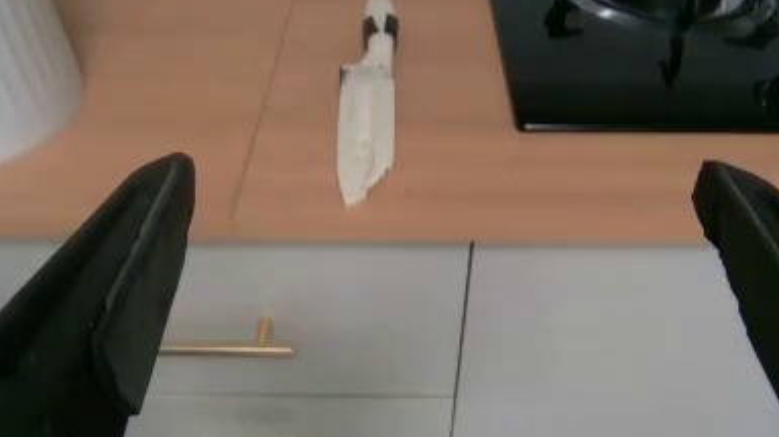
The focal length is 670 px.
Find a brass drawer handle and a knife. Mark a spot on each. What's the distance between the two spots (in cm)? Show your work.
Brass drawer handle: pixel (267, 348), depth ≈ 50.4 cm
Knife: pixel (367, 112), depth ≈ 48.1 cm
Gap across the image ≈ 19.2 cm
Depth gap = 50.4 - 48.1 = 2.3 cm
Straight-line distance = sqrt(gap across the image^2 + depth gap^2) = sqrt(19.2^2 + 2.3^2) = 19.3 cm
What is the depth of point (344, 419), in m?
0.63
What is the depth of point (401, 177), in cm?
44.7
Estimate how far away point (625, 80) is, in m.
0.54
